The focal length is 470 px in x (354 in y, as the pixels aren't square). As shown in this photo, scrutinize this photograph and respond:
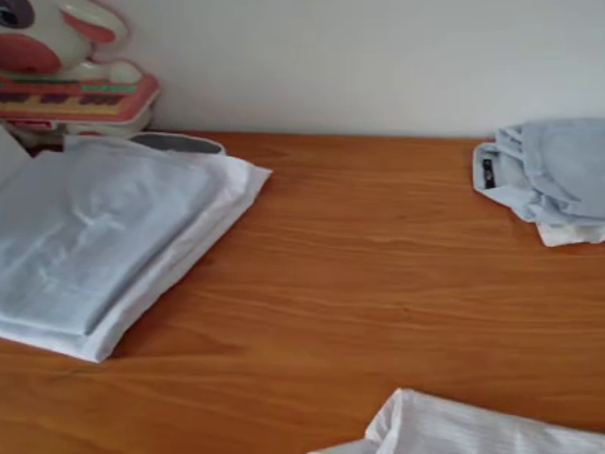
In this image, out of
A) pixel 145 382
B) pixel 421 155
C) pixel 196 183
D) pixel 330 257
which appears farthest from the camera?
pixel 421 155

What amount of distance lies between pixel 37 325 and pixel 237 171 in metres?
0.30

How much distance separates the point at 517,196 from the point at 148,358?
1.536 ft

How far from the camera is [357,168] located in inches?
25.81

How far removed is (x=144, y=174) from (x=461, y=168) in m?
0.41

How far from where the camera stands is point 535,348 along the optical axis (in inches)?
16.28

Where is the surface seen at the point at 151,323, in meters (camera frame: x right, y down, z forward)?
(-0.151, 0.130, 0.490)

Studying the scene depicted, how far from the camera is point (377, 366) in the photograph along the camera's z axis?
16.48 inches

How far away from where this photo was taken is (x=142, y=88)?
0.67m

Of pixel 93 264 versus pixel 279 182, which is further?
pixel 279 182

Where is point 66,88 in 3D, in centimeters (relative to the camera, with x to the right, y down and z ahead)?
(-30.2, -23.7, 66.6)

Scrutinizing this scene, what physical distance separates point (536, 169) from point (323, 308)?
35.7 centimetres

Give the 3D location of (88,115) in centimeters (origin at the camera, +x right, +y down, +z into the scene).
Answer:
(-26.1, -18.2, 63.1)

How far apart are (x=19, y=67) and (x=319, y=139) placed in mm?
393

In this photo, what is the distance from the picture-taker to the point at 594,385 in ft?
1.25

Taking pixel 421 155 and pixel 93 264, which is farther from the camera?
pixel 421 155

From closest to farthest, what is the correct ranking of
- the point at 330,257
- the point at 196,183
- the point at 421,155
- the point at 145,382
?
the point at 145,382, the point at 330,257, the point at 196,183, the point at 421,155

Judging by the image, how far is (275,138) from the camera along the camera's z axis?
2.438 feet

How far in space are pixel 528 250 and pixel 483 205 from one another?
0.10m

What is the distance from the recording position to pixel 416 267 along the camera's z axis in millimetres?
503

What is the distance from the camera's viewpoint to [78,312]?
0.48 m

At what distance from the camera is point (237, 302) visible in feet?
1.61

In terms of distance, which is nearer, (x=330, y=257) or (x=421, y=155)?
(x=330, y=257)
